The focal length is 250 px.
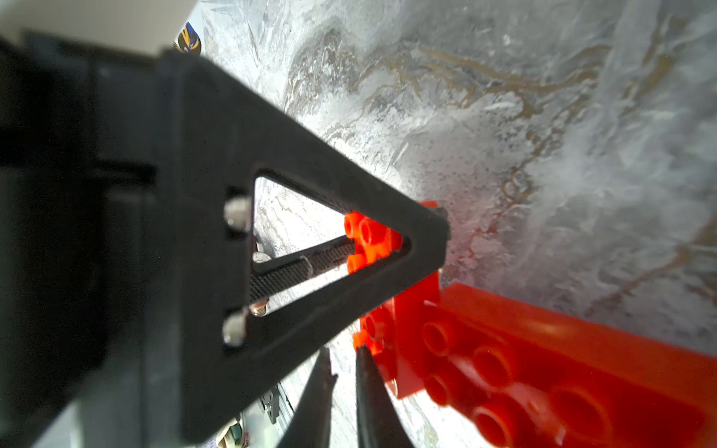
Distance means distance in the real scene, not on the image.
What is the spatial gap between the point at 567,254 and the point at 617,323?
0.021 meters

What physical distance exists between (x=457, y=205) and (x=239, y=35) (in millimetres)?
314

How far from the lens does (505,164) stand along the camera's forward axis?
0.297 feet

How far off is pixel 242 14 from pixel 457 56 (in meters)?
0.273

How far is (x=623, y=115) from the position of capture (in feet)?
0.220

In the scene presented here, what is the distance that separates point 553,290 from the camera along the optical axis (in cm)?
8.4

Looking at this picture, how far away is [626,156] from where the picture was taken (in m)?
0.068

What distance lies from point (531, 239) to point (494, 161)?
29mm

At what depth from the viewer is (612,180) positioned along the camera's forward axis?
2.76 inches

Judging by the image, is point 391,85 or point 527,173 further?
point 391,85

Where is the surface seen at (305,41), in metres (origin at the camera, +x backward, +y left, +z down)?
(-0.182, 0.031, -0.120)

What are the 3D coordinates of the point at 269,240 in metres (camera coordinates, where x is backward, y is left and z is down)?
(-0.291, 0.091, 0.023)

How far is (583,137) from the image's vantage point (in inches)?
2.90

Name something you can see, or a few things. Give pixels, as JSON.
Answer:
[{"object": "leaning red brick", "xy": [543, 368]}]

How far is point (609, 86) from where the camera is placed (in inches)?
2.69

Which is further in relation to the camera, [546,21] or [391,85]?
[391,85]

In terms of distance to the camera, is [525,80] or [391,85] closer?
[525,80]

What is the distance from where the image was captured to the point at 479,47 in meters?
0.092
